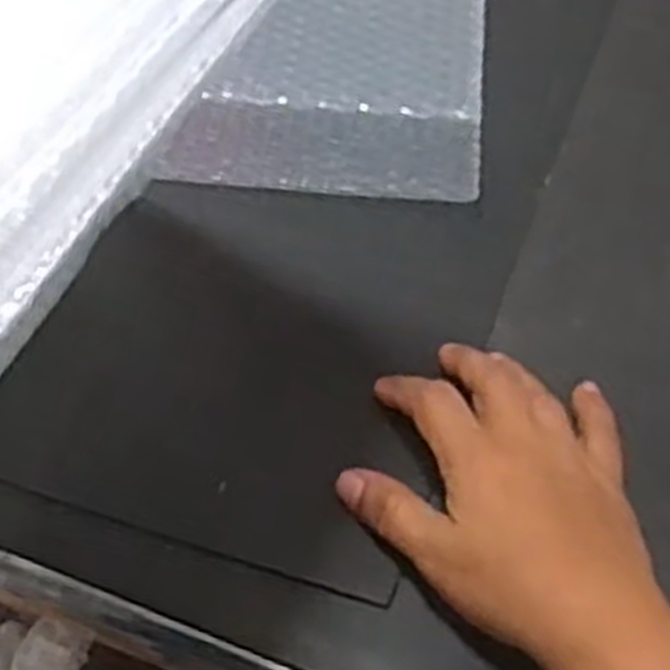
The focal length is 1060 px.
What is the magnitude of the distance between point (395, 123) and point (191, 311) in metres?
0.163

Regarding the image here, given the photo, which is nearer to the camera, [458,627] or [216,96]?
[458,627]

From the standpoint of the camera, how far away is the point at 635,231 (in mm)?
549

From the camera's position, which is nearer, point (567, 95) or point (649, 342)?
point (649, 342)

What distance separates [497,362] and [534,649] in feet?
0.415

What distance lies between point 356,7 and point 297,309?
0.755 feet

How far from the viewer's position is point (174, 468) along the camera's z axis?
0.448 metres

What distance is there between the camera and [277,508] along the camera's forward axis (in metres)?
0.443

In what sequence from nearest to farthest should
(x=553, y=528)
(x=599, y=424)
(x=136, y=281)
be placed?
(x=553, y=528)
(x=599, y=424)
(x=136, y=281)

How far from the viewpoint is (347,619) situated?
41.7 cm

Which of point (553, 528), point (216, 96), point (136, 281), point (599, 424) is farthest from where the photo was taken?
point (216, 96)

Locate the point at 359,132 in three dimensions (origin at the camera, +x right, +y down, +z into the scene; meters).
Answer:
(0.013, -0.109, 0.568)

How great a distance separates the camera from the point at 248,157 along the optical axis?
0.553 m

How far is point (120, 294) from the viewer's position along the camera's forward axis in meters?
0.496

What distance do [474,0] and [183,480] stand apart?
35.7 centimetres

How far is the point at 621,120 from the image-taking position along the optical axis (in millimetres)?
600

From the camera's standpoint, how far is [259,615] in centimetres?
41.8

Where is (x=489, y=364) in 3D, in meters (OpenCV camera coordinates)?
(0.065, 0.012, 0.459)

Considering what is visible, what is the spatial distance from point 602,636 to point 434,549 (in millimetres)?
67

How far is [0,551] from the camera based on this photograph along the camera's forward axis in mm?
432

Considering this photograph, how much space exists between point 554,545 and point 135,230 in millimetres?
254

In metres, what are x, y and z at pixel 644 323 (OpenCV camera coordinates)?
(0.146, -0.006, 0.516)

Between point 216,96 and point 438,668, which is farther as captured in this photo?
point 216,96
